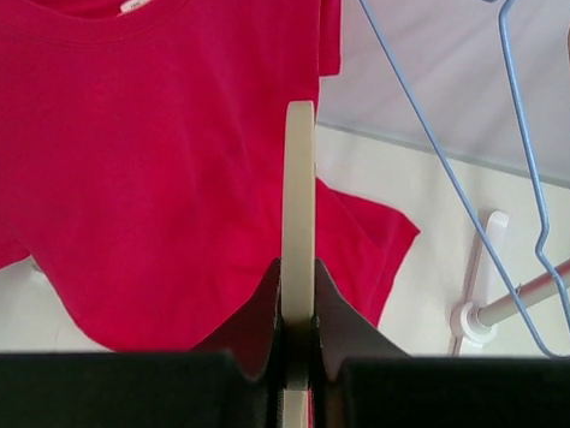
Between point x=458, y=207 and point x=71, y=35, the lens is nearest to point x=71, y=35.
Comparing point x=143, y=197 with point x=349, y=265, the object at greater depth is point x=349, y=265.
In camera coordinates, point x=173, y=16 has a depth of 37.5 centimeters.
Point x=416, y=71 and point x=251, y=67 differ in depth, and the closer of them is point x=251, y=67.
The actual distance between point x=173, y=16 and point x=416, y=71 is close to 38.7 centimeters.
Measured in 3D, the distance from point x=143, y=197 to point x=458, y=207 is 48.7 centimeters.
